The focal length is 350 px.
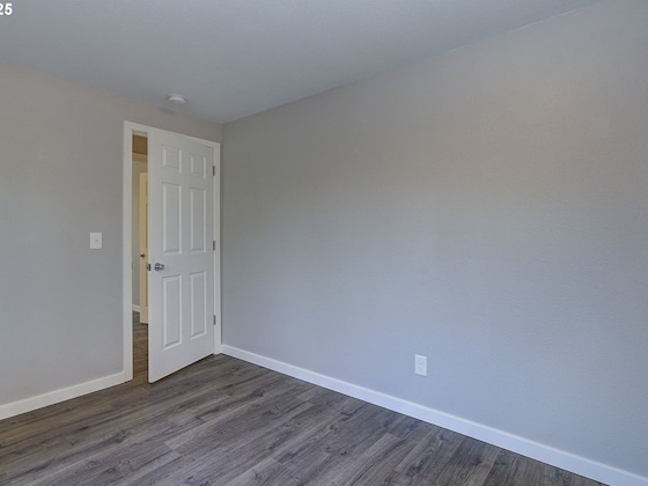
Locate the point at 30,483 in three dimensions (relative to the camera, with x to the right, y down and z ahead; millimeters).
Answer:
(-1423, 1166, 1715)

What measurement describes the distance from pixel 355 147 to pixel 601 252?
1.60 metres

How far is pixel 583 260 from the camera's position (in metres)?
1.72

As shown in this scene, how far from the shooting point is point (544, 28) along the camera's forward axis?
1.81 m

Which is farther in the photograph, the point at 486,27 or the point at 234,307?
the point at 234,307

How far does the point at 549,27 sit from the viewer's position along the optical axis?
1800 millimetres

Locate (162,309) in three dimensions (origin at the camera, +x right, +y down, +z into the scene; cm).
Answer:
(-137, 57, 298)

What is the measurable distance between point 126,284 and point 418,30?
110 inches

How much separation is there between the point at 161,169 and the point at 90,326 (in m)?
1.35

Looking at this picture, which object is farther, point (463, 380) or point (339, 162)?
point (339, 162)

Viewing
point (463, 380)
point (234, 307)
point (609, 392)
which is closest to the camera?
point (609, 392)

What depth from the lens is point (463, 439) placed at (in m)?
2.06

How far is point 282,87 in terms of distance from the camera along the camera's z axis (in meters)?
2.66

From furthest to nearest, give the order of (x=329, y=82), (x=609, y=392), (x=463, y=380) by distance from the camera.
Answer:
(x=329, y=82)
(x=463, y=380)
(x=609, y=392)

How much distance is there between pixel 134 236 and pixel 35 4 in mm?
3713

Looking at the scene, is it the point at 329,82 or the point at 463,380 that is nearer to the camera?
the point at 463,380

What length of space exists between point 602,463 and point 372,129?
2.29 m

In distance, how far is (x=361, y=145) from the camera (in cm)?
252

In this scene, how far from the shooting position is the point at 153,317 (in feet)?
9.59

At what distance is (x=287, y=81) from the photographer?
2.56 m

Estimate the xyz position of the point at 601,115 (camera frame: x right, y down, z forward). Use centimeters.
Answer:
(134, -62, 167)

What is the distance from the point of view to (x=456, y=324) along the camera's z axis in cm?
212

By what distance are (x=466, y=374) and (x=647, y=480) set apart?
864mm
